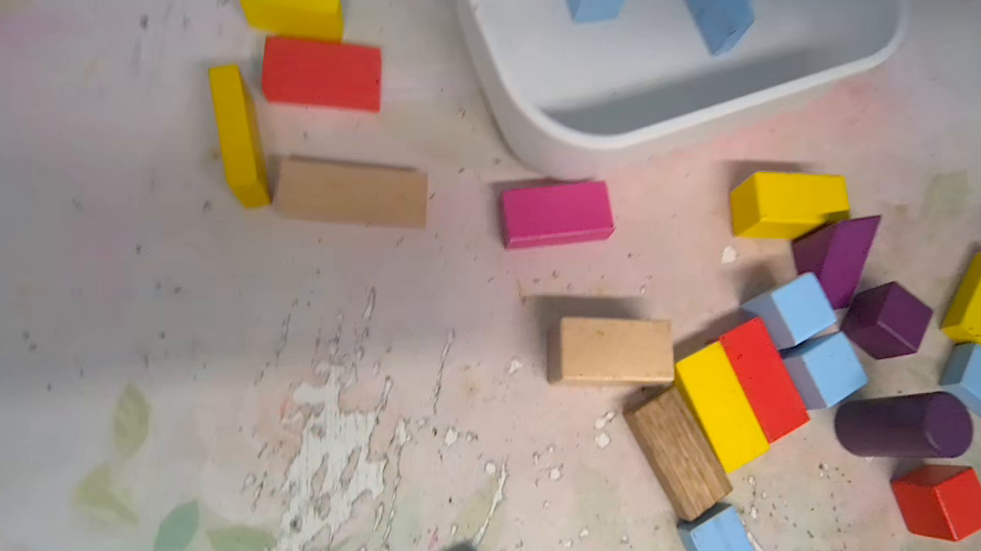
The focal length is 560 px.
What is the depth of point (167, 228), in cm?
27.9
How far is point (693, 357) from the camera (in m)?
0.301
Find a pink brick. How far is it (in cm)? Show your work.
Pixel: (558, 213)
Edges: (504, 220), (610, 209)
Apparent size = sqrt((610 - 504)**2 + (220 - 209)**2) = 107 px
Physical size ~ 5.9 cm
Distance = focal length * physical size / apparent size = 560 * 5.9 / 107 = 30.9 cm
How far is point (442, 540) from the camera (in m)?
0.273
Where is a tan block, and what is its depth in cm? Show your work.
Pixel: (602, 352)
Edges: (550, 351), (672, 351)
Apparent size = 672 - 550 = 122 px
Physical size ~ 6.2 cm
Distance = focal length * physical size / apparent size = 560 * 6.2 / 122 = 28.5 cm
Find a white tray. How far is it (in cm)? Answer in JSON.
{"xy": [602, 94], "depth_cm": 33.5}
